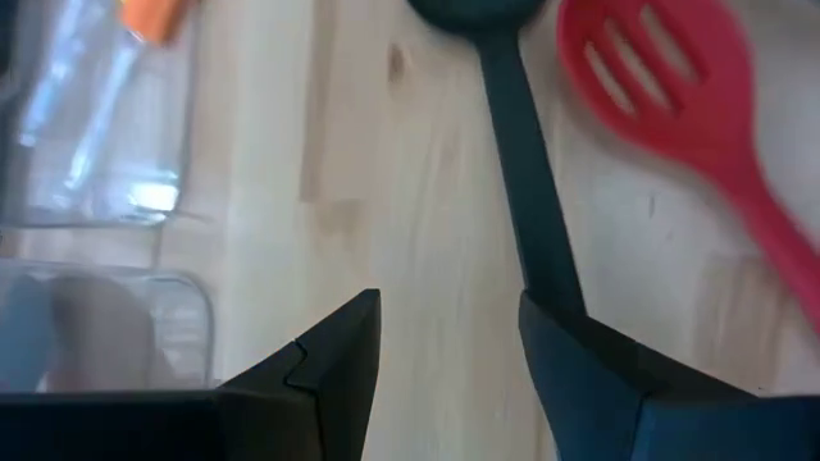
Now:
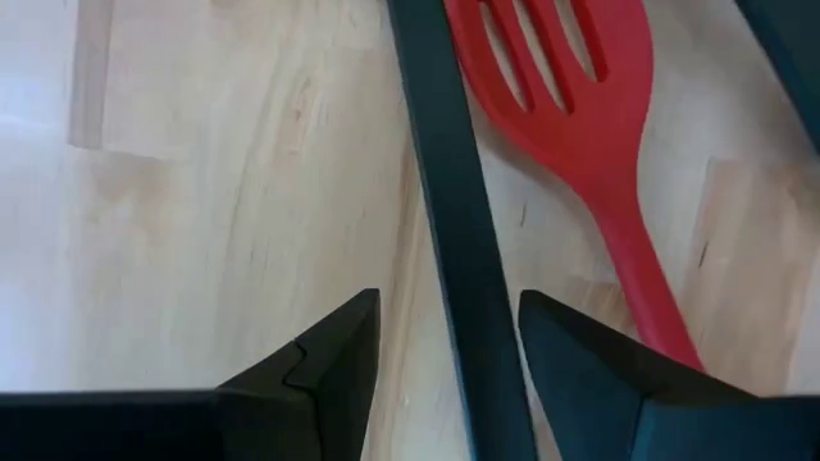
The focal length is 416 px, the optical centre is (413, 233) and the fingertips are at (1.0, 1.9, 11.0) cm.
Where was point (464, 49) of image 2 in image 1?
[574, 83]
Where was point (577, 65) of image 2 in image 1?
[678, 76]
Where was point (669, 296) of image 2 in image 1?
[815, 257]
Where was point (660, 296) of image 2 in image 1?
[807, 258]
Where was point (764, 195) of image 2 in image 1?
out of view
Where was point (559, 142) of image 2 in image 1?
[677, 140]
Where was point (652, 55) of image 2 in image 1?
[749, 56]
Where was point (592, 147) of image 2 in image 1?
[709, 139]
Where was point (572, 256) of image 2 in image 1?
[709, 236]
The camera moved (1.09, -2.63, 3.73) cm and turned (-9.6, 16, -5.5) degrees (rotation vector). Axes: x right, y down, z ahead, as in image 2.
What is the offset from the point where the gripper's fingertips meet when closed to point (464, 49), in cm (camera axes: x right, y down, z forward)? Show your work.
Same point in image 1: (574, 83)
Lens distortion: small
Without the rotation = (574, 83) rotated by (9.6, -16, 5.5) degrees = (474, 24)
Disparity in y = 24 - 49 = -25 px
Pixels from centre = 24 - 233 = -209 px
Depth = (focal length × move down - pixels from centre × move ahead) / disparity = (416 × (-2.63) - (-209) × 3.73) / (-25) = (-1094.08 - (-779.57)) / (-25) = -314.51 / (-25) = 12.6 cm
Right of the camera = (x - centre x) × depth / focal length = (464 - 413) × 12.6 / 416 = 1.5 cm
Down from the camera = (y - centre y) × depth / focal length = (49 - 233) × 12.6 / 416 = -5.6 cm
Offset = (right, down, depth) - fingertips = (1.5, -5.6, 12.6) - (1.0, 1.9, 11.0) = (0.5, -7.5, 1.6) cm
Between the fingers? no
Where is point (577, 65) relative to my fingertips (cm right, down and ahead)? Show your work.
Same point in image 1: (678, 76)
Lens distortion: small
Without the rotation = (678, 76) rotated by (9.6, -16, 5.5) degrees = (564, 38)
Disparity in y = 38 - 65 = -27 px
Pixels from centre = 38 - 233 = -195 px
Depth = (focal length × move down - pixels from centre × move ahead) / disparity = (416 × (-2.63) - (-195) × 3.73) / (-27) = (-1094.08 - (-727.35)) / (-27) = -366.73 / (-27) = 13.6 cm
Right of the camera = (x - centre x) × depth / focal length = (577 - 413) × 13.6 / 416 = 5.4 cm
Down from the camera = (y - centre y) × depth / focal length = (65 - 233) × 13.6 / 416 = -5.5 cm
Offset = (right, down, depth) - fingertips = (5.4, -5.5, 13.6) - (1.0, 1.9, 11.0) = (4.4, -7.4, 2.6) cm
Between the fingers? no
